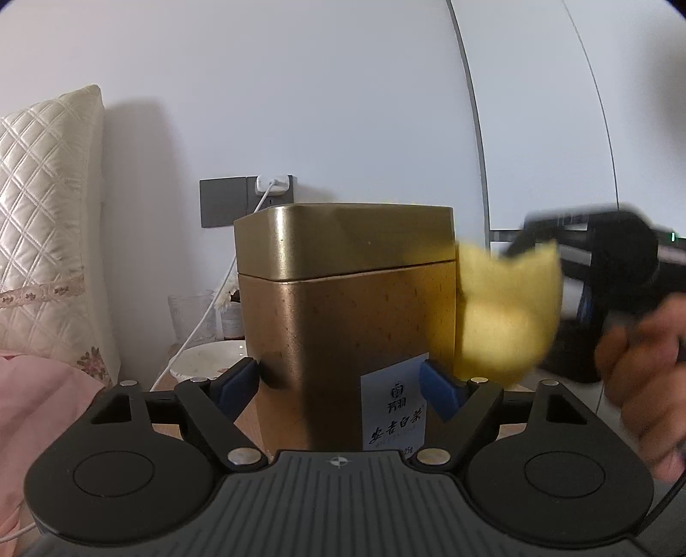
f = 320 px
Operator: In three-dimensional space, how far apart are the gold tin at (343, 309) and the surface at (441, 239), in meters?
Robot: roughly 0.054 m
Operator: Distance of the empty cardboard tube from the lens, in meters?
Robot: no empty cardboard tube in this image
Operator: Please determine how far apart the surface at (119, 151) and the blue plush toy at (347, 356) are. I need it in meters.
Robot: not found
